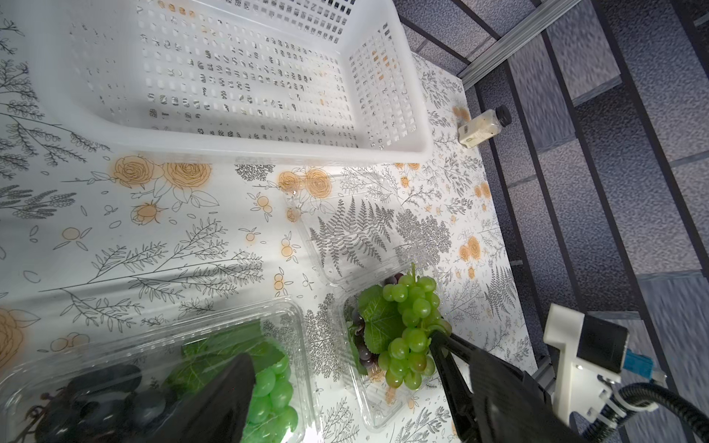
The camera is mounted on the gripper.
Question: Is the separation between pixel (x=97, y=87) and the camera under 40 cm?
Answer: yes

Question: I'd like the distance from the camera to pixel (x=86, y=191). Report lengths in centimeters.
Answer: roughly 21.1 cm

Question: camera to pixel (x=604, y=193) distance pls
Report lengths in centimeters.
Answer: roughly 50.7 cm

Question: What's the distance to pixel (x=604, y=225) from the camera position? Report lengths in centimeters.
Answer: roughly 50.7 cm

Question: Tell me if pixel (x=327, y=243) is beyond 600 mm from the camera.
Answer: no

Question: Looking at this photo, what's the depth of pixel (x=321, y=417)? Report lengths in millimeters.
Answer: roughly 272 mm

